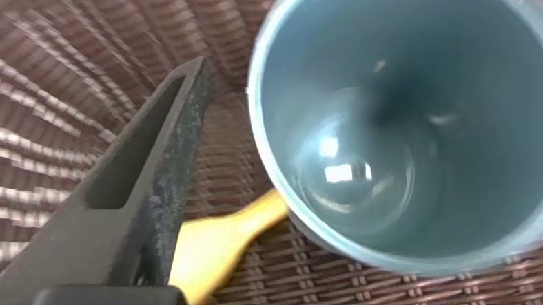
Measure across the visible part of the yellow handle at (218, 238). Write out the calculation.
True size: about 2.6 cm
Opposite edges: (197, 219), (240, 259)
Size in the image = sqrt((240 - 197)^2 + (259 - 219)^2) = 59 px
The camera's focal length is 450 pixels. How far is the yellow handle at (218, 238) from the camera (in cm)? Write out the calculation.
Depth = focal length * true size / size in the image = 450 * 2.6 / 59 = 19.8 cm
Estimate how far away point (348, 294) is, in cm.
18.8
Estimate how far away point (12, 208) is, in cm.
16.9
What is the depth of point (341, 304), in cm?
18.6
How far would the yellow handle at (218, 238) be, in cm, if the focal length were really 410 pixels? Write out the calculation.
Depth = focal length * true size / size in the image = 410 * 2.6 / 59 = 18.1 cm
